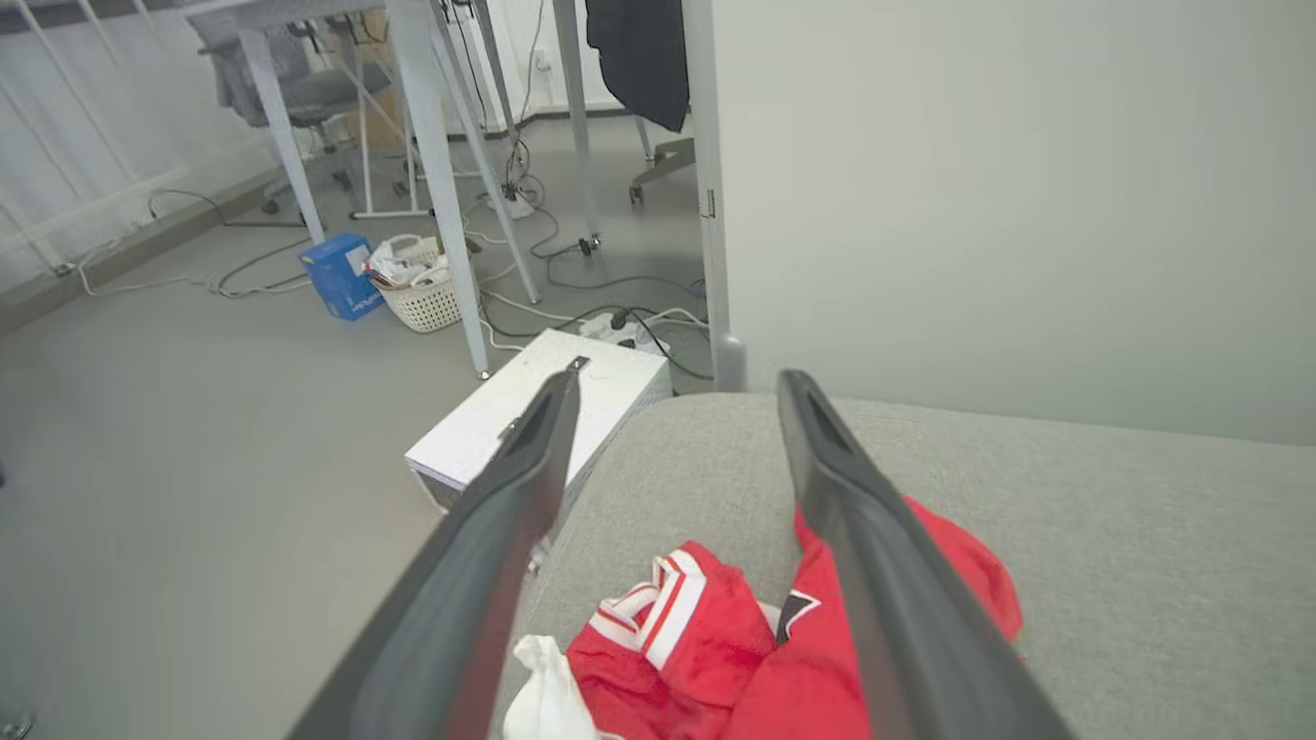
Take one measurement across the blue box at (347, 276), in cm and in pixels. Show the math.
True span ≈ 20.8 cm
Edge pixels: (328, 239), (365, 312)
Span in the image = √((365 − 328)² + (312 − 239)²) = 82 px
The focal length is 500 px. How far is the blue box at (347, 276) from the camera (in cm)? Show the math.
Distance from the camera = focal length × true span / span in the image = 500 × 20.8 / 82 = 126.8 cm
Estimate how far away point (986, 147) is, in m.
0.46
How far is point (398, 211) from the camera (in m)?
1.98
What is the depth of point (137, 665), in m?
0.68
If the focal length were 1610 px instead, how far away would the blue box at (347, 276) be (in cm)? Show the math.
Distance from the camera = focal length × true span / span in the image = 1610 × 20.8 / 82 = 408.4 cm
